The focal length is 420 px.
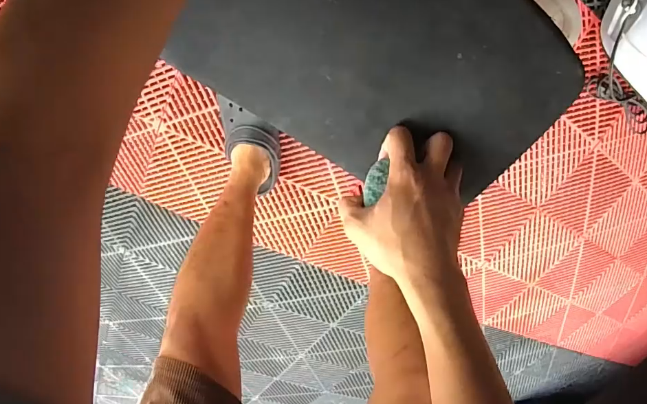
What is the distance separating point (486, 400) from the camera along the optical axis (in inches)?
10.35

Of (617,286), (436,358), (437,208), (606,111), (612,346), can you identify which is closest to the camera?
(436,358)

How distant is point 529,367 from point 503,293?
51.9 cm

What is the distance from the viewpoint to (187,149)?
79.8 cm

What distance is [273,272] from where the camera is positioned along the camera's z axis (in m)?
1.022

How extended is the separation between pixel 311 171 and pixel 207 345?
1.552 ft

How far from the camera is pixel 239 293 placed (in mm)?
537

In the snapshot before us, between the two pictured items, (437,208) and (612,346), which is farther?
(612,346)

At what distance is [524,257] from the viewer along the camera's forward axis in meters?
0.977

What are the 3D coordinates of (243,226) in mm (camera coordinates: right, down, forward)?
(-116, 36, 604)

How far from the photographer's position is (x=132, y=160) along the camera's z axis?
2.667 ft

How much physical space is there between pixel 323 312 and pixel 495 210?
541mm

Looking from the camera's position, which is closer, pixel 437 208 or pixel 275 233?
pixel 437 208

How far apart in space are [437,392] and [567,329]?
3.896 feet

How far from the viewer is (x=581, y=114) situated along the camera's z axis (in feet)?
2.363

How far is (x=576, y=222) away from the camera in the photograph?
2.945 ft

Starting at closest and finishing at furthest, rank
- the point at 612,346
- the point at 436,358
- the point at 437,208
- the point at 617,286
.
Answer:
the point at 436,358
the point at 437,208
the point at 617,286
the point at 612,346

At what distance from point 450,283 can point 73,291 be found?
10.04 inches

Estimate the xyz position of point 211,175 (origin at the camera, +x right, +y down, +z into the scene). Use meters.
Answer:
(-0.227, -0.054, 0.840)

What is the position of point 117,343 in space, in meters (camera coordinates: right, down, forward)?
(-0.747, 0.529, 1.357)

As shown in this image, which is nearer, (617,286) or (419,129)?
(419,129)

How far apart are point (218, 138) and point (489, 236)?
2.079 feet

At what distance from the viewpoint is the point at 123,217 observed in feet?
3.042
